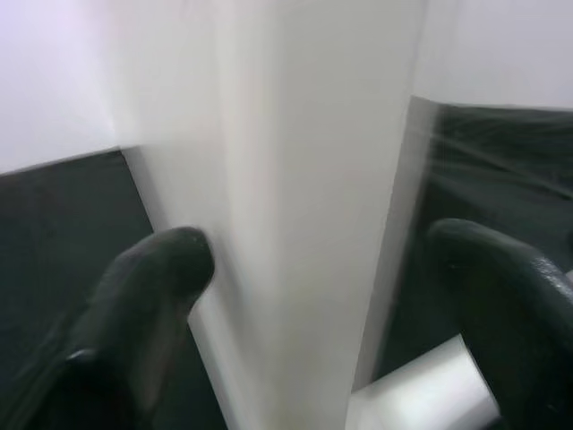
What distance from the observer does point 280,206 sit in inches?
2.90

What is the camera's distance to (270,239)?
78mm

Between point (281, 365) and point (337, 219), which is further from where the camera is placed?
point (281, 365)

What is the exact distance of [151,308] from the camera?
0.224ft

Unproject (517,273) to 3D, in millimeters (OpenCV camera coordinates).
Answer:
(42, 11, 67)

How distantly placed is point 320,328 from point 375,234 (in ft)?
0.086

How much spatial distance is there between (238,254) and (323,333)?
0.092 ft

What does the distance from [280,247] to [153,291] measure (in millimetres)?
26

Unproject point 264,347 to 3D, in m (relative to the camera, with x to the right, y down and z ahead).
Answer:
(-0.006, 0.035, 0.097)

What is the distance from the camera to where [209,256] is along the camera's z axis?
3.16 inches

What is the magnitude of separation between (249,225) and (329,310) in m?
0.027

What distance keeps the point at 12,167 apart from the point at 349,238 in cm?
54.5

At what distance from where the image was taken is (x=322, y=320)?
0.284 ft

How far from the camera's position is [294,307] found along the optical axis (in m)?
0.087

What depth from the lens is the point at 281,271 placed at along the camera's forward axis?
8.1cm

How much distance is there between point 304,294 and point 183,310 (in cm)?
2.6

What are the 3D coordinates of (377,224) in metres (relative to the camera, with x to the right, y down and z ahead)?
(0.020, 0.002, 0.081)

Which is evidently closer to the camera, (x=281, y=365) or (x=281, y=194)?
(x=281, y=194)

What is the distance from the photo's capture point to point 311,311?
85 millimetres

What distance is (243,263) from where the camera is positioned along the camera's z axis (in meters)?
0.087
